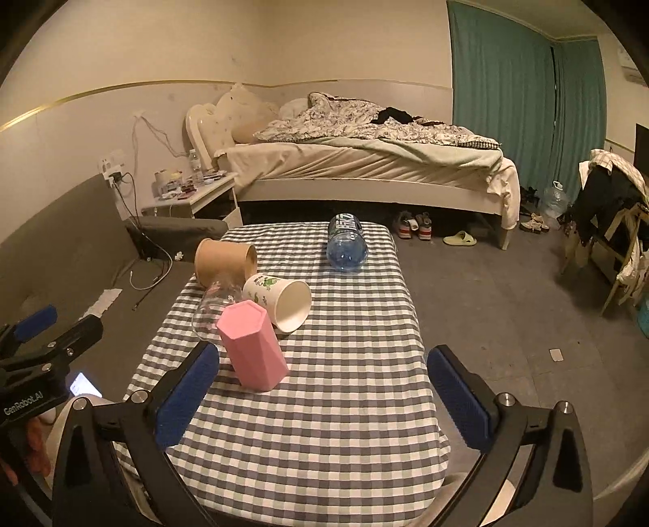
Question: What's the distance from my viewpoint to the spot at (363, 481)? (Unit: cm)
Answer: About 17.2 cm.

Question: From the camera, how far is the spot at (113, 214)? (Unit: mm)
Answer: Close to 764 mm.

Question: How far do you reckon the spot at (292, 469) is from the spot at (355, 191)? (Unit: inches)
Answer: Estimated: 54.3 in.

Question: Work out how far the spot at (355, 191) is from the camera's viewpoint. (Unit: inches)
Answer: Its depth is about 54.4 in.

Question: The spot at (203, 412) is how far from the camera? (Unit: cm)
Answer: The camera is 23.2 cm from the spot at (203, 412).

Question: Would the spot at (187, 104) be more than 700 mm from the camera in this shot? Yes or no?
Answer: yes

